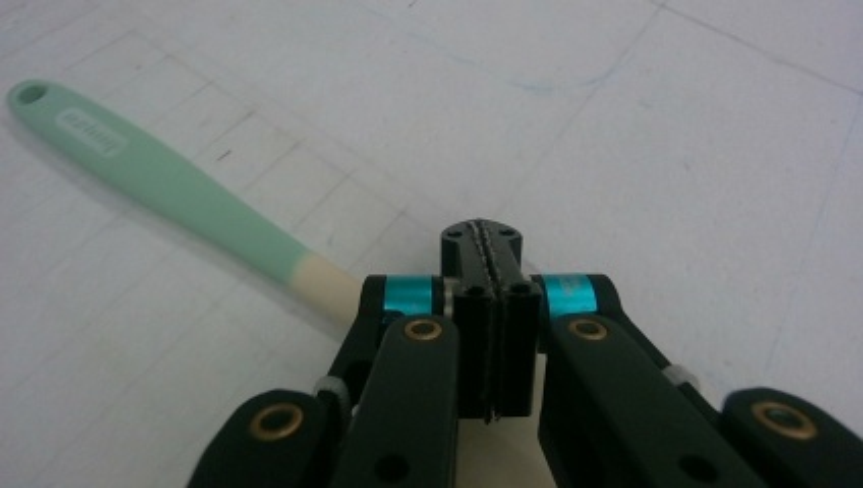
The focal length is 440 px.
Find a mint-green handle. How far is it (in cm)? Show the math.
Pixel: (108, 147)
Edge pixels: (140, 200), (172, 151)
Span in pixels = sqrt((172 - 140)**2 + (200 - 151)**2) = 59 px
Real span ~ 1.7 cm
Distance from the camera = focal length * real span / span in pixels = 440 * 1.7 / 59 = 12.7 cm
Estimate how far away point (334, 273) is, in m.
0.111
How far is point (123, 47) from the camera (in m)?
0.144
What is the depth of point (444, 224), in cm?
11.9
